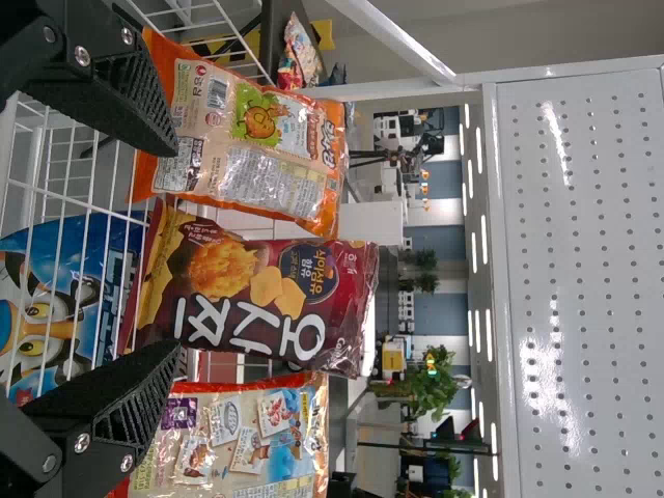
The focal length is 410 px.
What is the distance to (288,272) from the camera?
420 mm

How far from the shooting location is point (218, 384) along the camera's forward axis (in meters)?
0.394

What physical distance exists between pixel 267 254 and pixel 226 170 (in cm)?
9.4

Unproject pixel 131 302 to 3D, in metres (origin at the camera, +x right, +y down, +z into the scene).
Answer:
(-0.200, 0.055, 0.397)

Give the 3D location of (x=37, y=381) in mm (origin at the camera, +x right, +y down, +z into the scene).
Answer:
(-332, 150, 450)

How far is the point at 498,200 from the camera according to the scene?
1.419 ft

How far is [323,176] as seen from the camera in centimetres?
46.2

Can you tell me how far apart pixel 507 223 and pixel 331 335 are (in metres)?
0.221

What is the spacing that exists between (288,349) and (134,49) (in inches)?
13.43

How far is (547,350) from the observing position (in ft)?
1.313

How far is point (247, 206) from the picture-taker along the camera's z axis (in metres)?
0.434

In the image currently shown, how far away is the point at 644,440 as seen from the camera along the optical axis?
369 mm

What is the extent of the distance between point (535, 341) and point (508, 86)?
10.84 inches

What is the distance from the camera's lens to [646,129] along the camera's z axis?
0.413m

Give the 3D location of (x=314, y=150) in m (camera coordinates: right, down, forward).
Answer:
(-0.024, -0.106, 0.454)

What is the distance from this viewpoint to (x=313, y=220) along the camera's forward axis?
0.468 m

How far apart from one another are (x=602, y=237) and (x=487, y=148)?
0.478ft

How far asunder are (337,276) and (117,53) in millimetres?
348
